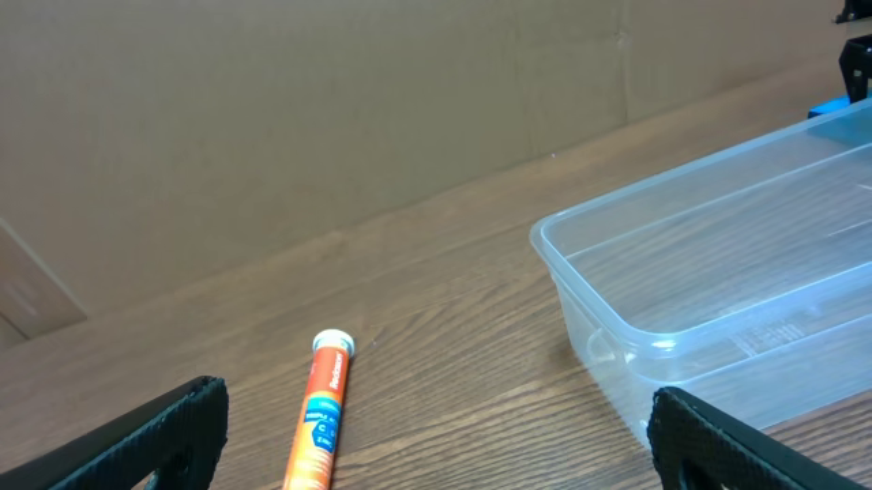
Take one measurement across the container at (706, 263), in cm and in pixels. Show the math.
Actual size ≈ 15.7 cm
Edge pixels: (698, 161), (792, 417)
Size in the image = √((792 − 698)² + (417 − 161)²) = 273 px
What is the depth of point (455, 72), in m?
0.560
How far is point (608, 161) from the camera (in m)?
0.562
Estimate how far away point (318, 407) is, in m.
0.303
